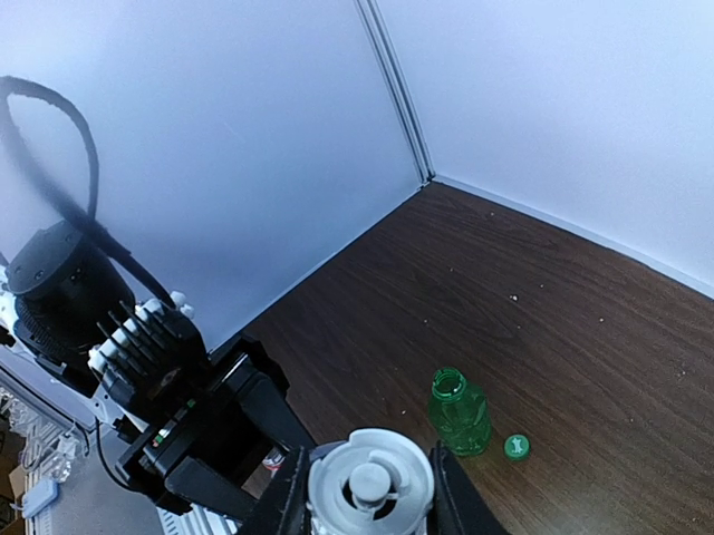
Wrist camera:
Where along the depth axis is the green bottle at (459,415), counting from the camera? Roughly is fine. About 13 in.
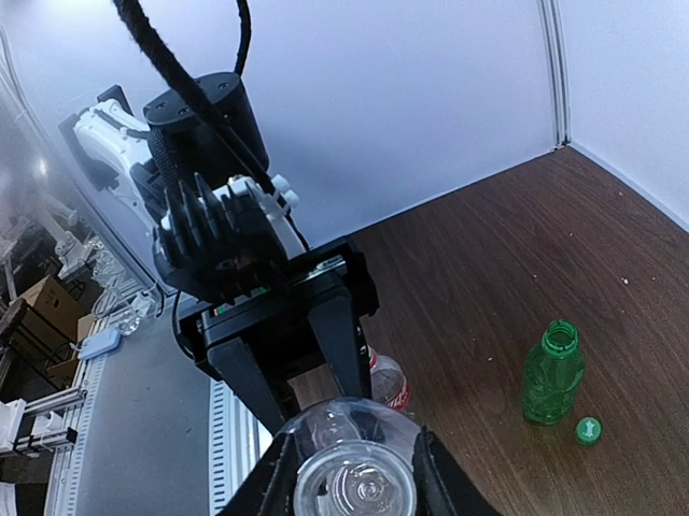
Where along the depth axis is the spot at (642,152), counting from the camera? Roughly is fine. About 20 in.
